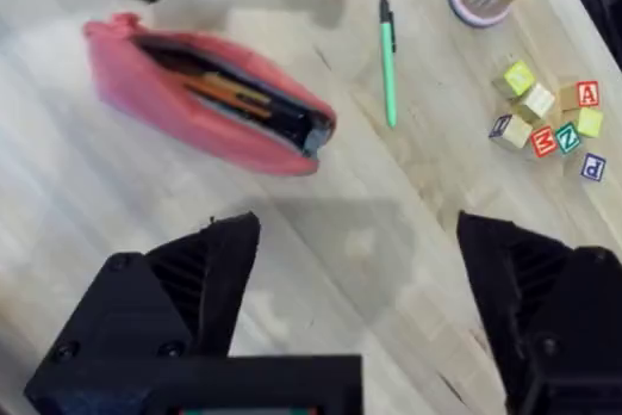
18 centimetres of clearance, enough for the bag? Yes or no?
yes
